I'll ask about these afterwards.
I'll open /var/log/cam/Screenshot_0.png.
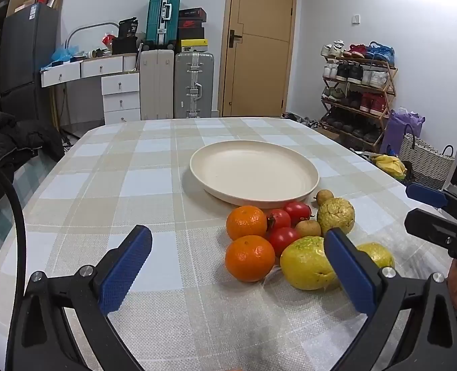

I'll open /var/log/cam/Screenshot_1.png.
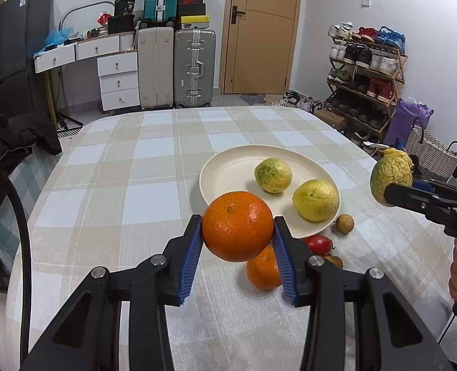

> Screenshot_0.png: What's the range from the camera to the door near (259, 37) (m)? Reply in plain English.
It's 1.86 m away.
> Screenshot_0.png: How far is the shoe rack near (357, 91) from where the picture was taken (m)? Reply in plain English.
About 1.58 m from the camera.
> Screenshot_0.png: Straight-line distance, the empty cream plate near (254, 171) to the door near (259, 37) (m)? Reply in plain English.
About 2.21 m.
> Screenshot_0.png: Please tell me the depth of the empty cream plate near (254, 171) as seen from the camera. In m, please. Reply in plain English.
Maybe 0.39 m.
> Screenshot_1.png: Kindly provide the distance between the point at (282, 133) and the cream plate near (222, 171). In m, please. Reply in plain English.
approx 0.25 m
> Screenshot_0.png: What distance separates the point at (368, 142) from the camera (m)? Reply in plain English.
Around 1.50 m.
